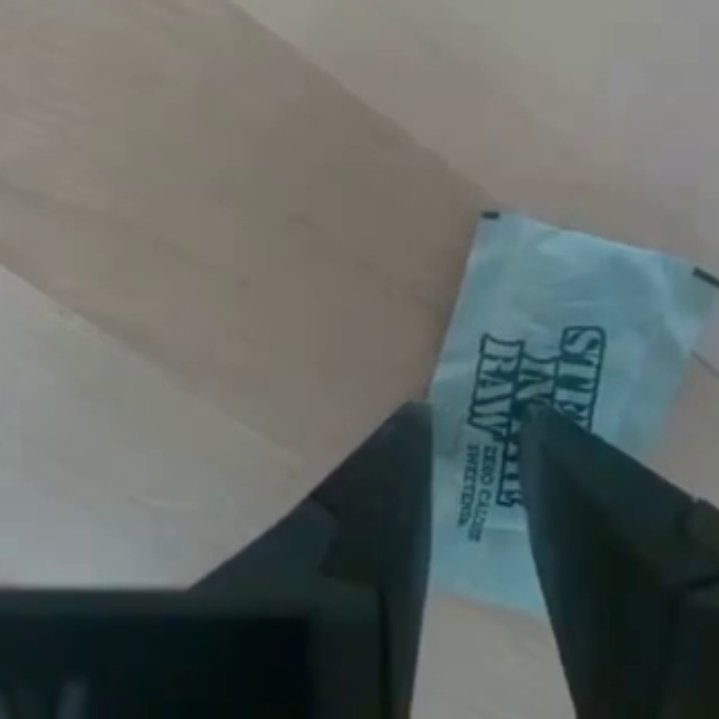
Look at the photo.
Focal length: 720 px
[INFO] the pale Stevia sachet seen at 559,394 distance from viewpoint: 104 mm
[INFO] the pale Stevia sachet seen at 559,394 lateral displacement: right by 11 mm
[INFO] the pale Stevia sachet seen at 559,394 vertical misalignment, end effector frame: up by 8 mm
